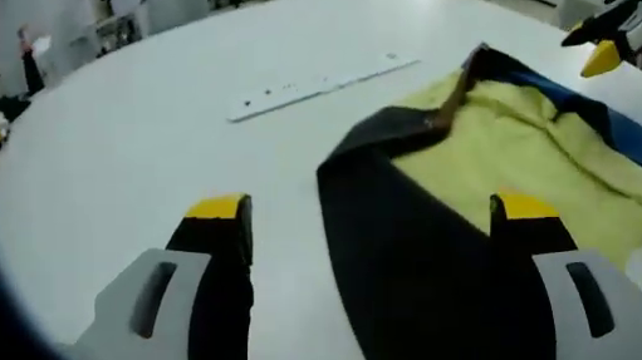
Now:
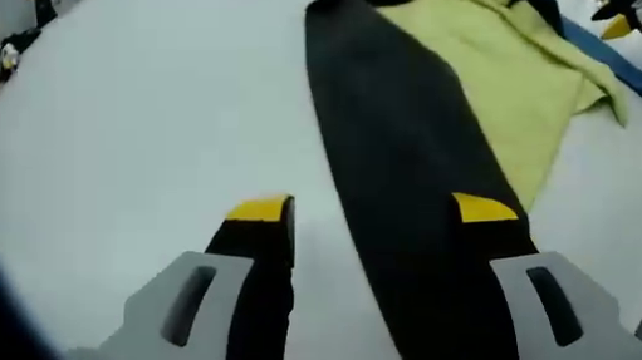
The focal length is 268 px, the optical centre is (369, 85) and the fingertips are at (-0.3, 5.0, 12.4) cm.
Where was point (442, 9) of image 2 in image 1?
[481, 141]
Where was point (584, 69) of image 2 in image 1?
[639, 195]
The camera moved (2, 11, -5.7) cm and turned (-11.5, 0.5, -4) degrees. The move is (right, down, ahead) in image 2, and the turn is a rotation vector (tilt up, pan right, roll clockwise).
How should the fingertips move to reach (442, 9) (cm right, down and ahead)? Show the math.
Match in image 1: (481, 141)
Lens distortion: too large to triangulate
Estimated depth: about 31.1 cm
Right of the camera: about 9.1 cm
Down from the camera: about -9.4 cm
Offset = (right, down, depth) - fingertips = (9.1, -9.4, 31.1) - (-0.3, 5.0, 12.4) = (9.4, -14.4, 18.7) cm
Between the fingers? no
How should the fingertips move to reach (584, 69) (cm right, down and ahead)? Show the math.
Match in image 1: (639, 195)
Lens distortion: too large to triangulate
Estimated depth: about 22.4 cm
Right of the camera: about 23.8 cm
Down from the camera: about -1.8 cm
Offset = (right, down, depth) - fingertips = (23.8, -1.8, 22.4) - (-0.3, 5.0, 12.4) = (24.1, -6.8, 10.0) cm
Between the fingers? no
